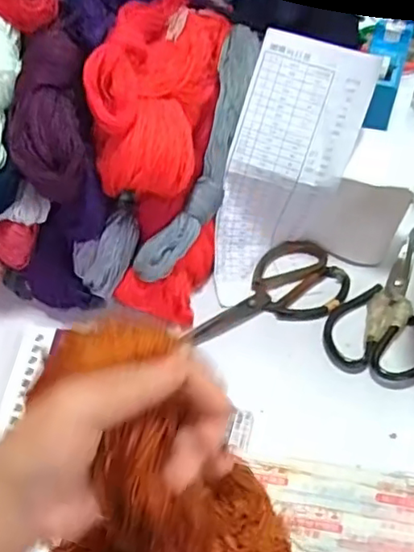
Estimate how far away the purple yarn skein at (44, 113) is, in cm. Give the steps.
Edges: (52, 24), (67, 204)
True size ~ 15.5 cm
Size in pixels = sqrt((67 - 52)**2 + (204 - 24)**2) = 181 px
Focal length ~ 590 px
Distance from the camera = focal length * true size / size in pixels = 590 * 15.5 / 181 = 50.5 cm
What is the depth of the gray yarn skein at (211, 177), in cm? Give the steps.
Edges: (258, 35), (156, 281)
True size ~ 27.2 cm
Size in pixels = sqrt((258 - 156)**2 + (281 - 35)**2) = 266 px
Distance from the camera = focal length * true size / size in pixels = 590 * 27.2 / 266 = 60.3 cm
